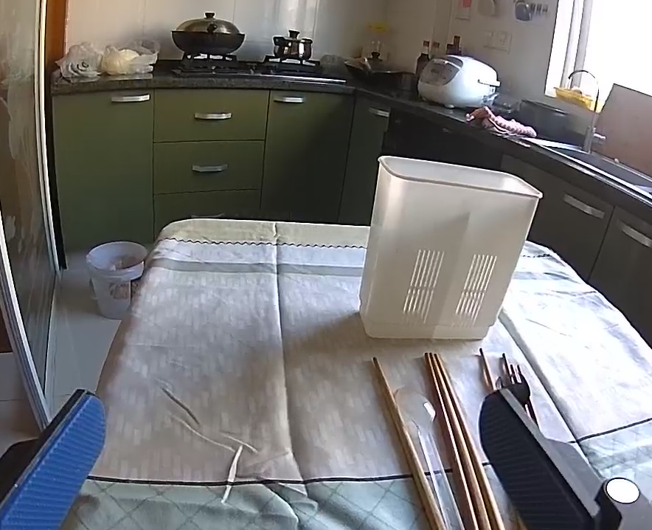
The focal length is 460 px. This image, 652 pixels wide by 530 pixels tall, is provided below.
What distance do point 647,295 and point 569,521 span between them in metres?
1.053

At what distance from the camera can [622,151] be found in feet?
4.247

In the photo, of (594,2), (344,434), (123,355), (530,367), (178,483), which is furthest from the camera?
(594,2)

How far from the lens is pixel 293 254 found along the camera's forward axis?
1.824 ft

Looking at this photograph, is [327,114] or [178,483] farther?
[327,114]

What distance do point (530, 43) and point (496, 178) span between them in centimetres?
166.6

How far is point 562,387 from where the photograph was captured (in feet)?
1.255

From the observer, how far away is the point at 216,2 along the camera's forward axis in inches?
76.17

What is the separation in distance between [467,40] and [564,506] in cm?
227.7

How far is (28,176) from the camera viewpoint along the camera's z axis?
1116 millimetres

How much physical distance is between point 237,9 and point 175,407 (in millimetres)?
2211

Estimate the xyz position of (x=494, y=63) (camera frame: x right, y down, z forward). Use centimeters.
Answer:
(78.3, -91.2, 183.3)

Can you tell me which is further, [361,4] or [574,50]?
[361,4]

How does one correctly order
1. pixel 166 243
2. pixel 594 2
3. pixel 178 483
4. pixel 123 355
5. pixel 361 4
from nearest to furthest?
pixel 178 483 → pixel 123 355 → pixel 166 243 → pixel 594 2 → pixel 361 4

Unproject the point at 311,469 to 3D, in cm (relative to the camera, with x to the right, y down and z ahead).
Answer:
(-0.8, 13.5, 27.9)

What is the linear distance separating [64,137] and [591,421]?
1.768 meters

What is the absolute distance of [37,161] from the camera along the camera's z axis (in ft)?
4.103

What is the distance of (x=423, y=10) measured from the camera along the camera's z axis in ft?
6.854

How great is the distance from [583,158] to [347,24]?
157.2cm

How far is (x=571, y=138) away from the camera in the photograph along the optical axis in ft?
4.873

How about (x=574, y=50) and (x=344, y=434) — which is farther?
(x=574, y=50)

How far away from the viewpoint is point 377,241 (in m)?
0.385

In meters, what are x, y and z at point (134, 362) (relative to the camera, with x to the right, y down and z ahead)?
(-0.155, 0.080, 0.342)
